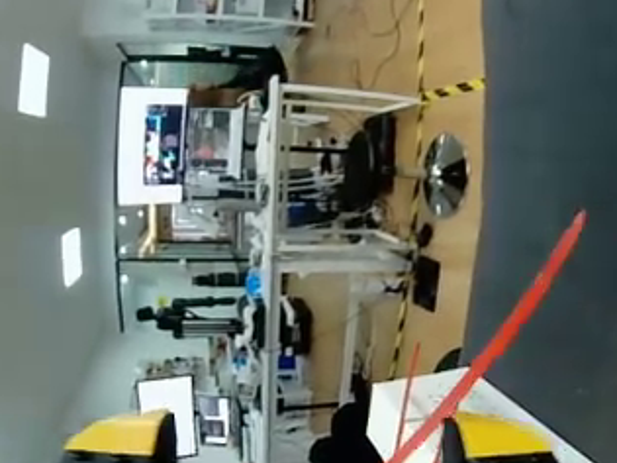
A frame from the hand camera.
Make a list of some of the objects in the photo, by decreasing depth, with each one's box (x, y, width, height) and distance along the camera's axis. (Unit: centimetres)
- black tripod: [135, 298, 110, 41]; 390.2 cm
- computer monitor: [198, 396, 33, 49]; 241.5 cm
- large display screen: [118, 86, 70, 120]; 193.2 cm
- silver round metal base: [423, 133, 45, 85]; 172.9 cm

